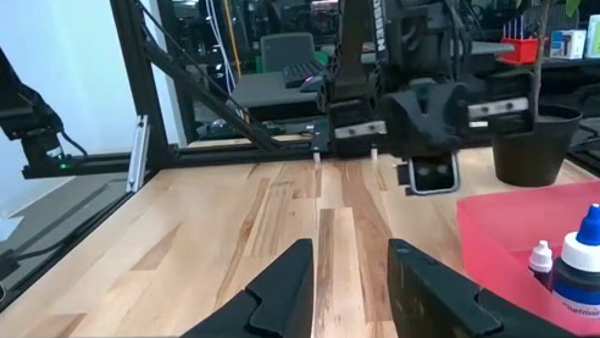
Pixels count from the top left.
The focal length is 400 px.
Distance from camera to the surface at (534, 267): does it exceed 50 cm?
=> No
Distance from camera to the surface at (72, 9): does it exceed 200 cm?
=> Yes
Distance from camera to the surface at (138, 6): does it exceed 100 cm?
=> No
Distance from camera to the surface at (209, 291): does it exceed 20 cm?
=> Yes
Distance from camera to the surface at (407, 223): does it exceed 20 cm?
=> Yes
